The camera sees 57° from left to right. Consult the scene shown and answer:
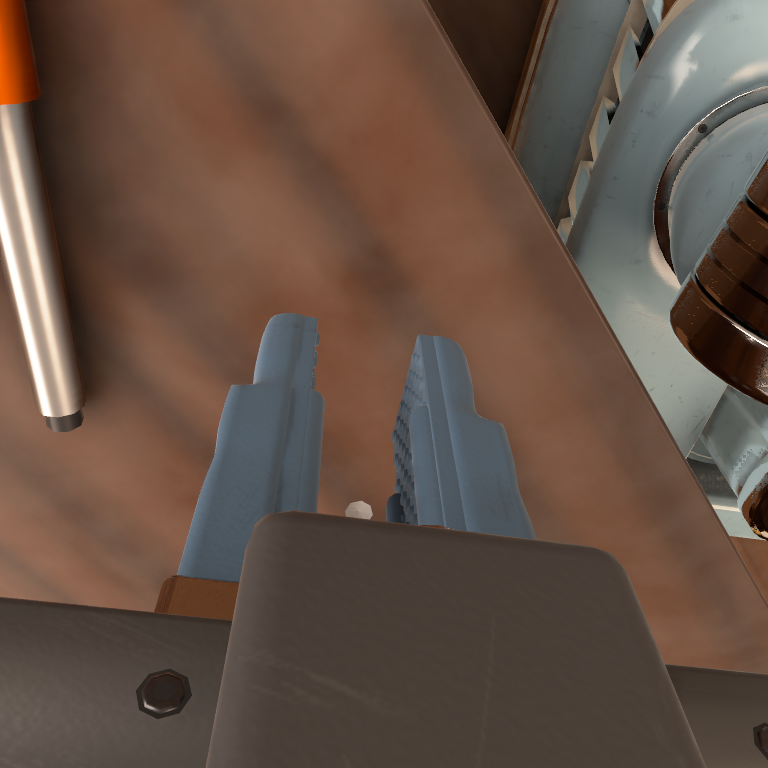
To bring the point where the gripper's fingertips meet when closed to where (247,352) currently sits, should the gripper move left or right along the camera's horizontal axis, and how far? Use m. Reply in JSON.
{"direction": "left", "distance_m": 0.041}

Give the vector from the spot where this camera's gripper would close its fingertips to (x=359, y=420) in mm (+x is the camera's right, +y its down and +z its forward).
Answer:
(-3, 15, 101)

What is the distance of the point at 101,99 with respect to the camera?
19.4 centimetres

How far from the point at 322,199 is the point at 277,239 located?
1.9cm

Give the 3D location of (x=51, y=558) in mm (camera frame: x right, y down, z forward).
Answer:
(-139, 73, 294)

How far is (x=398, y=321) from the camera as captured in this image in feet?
0.775

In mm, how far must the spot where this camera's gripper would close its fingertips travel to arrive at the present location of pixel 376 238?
76

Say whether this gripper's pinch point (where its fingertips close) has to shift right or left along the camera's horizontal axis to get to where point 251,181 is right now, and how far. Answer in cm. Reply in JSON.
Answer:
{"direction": "left", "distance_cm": 3.3}

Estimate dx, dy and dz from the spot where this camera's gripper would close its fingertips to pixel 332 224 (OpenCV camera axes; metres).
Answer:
(-0.010, -0.048, 0.058)

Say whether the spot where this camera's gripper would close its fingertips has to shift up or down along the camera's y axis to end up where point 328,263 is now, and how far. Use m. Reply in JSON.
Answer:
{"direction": "up", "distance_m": 0.037}

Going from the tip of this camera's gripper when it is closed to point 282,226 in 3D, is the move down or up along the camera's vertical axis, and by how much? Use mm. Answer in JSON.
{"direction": "up", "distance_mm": 47}

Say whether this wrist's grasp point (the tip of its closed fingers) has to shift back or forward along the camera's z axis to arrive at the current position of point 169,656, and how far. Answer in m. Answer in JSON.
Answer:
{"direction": "back", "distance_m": 0.091}

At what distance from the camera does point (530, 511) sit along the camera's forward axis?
28.7 centimetres

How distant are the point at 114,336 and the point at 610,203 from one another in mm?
409

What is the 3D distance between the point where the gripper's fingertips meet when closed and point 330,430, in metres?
0.106

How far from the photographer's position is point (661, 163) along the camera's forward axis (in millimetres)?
502

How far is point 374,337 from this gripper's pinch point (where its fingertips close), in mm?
83

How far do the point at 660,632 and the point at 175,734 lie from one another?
1.063 ft

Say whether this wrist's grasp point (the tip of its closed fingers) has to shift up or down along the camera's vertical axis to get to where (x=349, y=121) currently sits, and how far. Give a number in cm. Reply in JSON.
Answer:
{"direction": "up", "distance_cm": 7.3}

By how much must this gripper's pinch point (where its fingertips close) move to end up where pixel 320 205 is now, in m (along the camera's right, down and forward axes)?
(-0.013, -0.053, 0.055)
